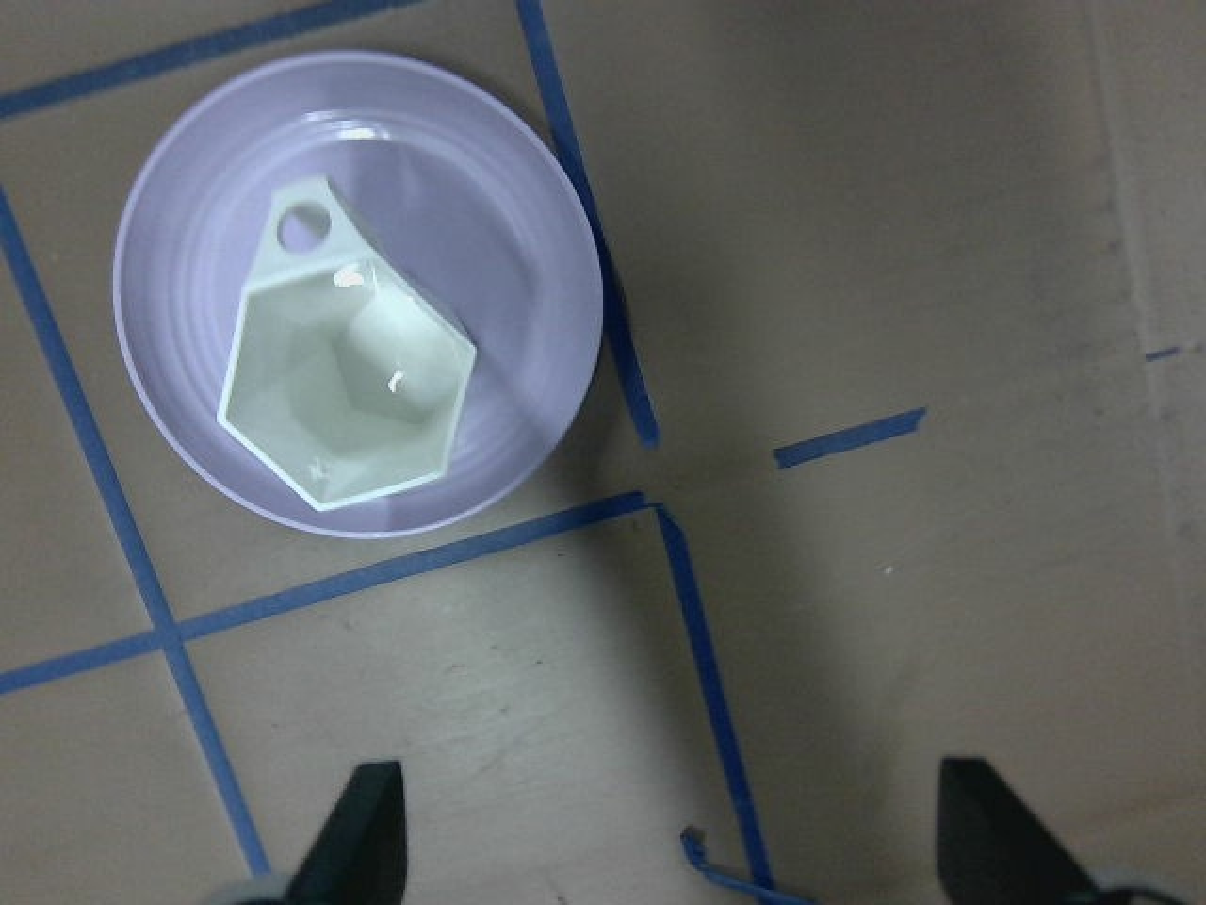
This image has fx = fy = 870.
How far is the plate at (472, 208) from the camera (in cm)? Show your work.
Actual span: about 19.9 cm
Edges: (114, 294), (600, 294)
Apparent span = 600 - 114 = 486 px
Distance = focal length * actual span / apparent span = 870 * 19.9 / 486 = 35.6 cm
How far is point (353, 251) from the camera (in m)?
0.289
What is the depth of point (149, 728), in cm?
41.5
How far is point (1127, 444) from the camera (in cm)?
42.1
